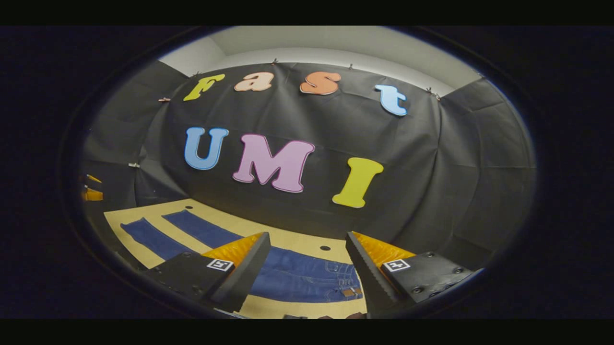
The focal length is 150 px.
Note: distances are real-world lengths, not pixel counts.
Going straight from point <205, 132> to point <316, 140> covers 67.3 centimeters.
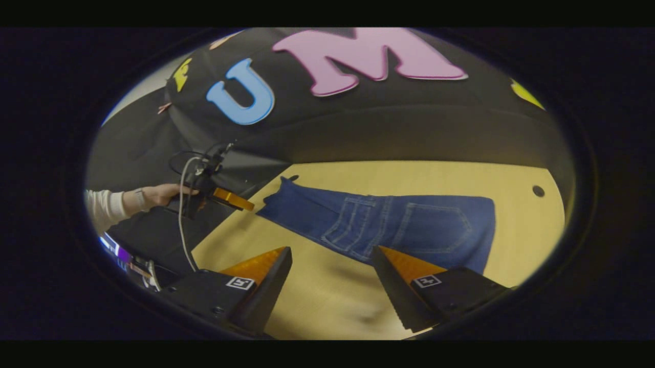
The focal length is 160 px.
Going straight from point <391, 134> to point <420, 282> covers 40.3 centimeters.
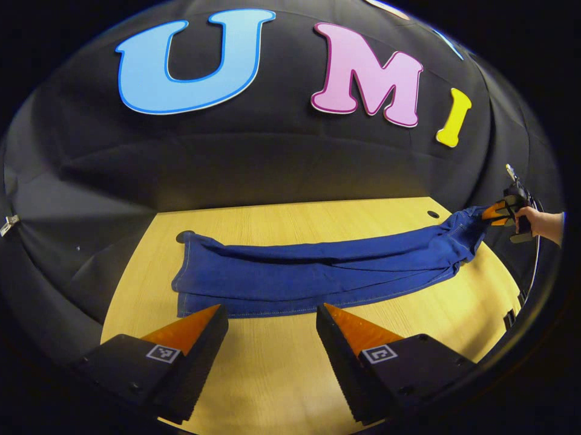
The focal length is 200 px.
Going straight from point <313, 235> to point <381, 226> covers 21.0 centimeters.
